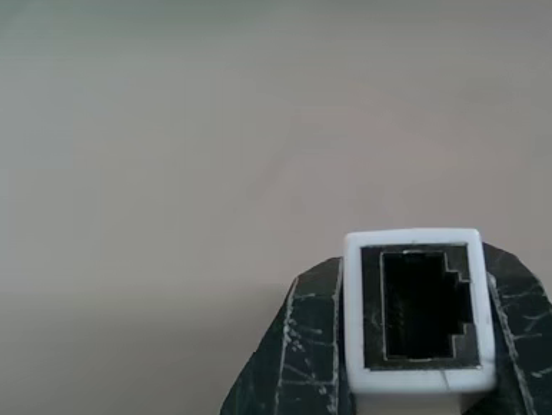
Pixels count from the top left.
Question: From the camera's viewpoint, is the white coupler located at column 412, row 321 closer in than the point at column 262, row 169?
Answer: yes

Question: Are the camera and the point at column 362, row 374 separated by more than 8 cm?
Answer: no

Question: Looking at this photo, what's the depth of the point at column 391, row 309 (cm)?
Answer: 7.6 cm

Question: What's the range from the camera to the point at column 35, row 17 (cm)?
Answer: 18.1 cm

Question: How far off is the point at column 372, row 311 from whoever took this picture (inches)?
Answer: 2.8 in

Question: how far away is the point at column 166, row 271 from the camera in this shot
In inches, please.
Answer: 4.8 in

